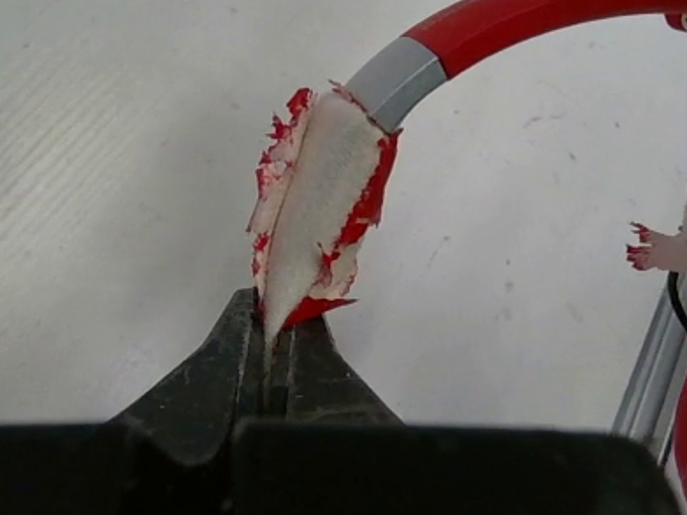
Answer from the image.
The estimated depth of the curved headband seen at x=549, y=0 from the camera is 11.5 centimeters.
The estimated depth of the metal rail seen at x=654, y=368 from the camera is 43.7 centimeters.
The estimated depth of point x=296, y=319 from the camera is 12.1 centimeters.
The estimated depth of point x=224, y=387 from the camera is 9.2 centimeters.
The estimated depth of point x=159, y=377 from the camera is 28.2 centimeters.
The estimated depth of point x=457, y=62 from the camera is 11.3 centimeters.
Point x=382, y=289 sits 34.4 centimeters from the camera.
